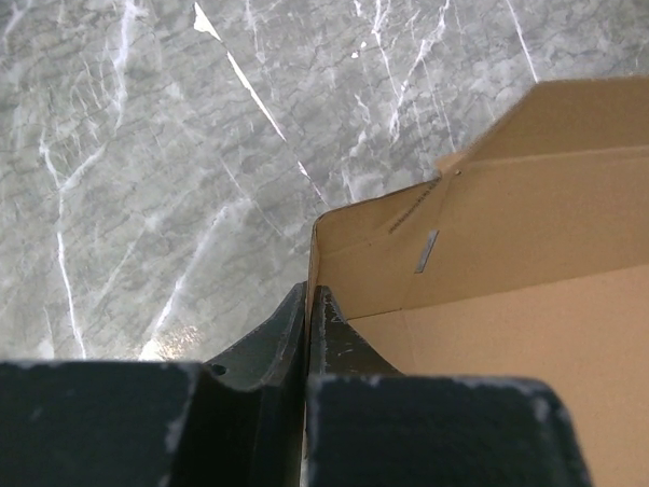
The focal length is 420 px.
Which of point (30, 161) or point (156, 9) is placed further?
point (156, 9)

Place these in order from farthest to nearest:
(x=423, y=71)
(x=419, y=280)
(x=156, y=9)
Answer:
(x=423, y=71) → (x=156, y=9) → (x=419, y=280)

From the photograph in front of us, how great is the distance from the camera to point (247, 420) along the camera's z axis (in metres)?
0.048

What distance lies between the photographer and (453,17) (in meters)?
0.282

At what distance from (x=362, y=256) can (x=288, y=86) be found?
128 millimetres

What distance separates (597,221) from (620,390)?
0.103 metres

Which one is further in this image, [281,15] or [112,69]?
[281,15]

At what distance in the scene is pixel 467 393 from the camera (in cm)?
3.2

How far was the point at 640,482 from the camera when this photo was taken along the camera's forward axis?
0.215 meters

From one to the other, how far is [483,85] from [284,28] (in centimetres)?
13.2

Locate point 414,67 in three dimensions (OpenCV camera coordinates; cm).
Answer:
(5.7, -11.1, 26.5)

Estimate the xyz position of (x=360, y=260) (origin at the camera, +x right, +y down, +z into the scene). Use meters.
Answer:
(0.014, 0.007, 0.168)

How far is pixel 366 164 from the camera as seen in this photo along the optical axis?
0.240m

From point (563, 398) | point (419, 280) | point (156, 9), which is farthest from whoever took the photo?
point (156, 9)

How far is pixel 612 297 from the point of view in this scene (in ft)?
0.785

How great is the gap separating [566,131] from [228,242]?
153mm

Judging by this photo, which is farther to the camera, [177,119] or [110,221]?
[177,119]

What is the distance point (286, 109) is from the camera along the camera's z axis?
23.9 centimetres

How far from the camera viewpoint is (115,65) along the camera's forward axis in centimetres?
22.7

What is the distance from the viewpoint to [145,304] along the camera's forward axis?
0.650 feet

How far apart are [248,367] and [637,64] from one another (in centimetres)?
36.9

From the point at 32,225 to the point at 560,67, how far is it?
0.334 metres

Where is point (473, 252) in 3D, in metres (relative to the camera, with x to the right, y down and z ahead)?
(0.067, 0.004, 0.189)
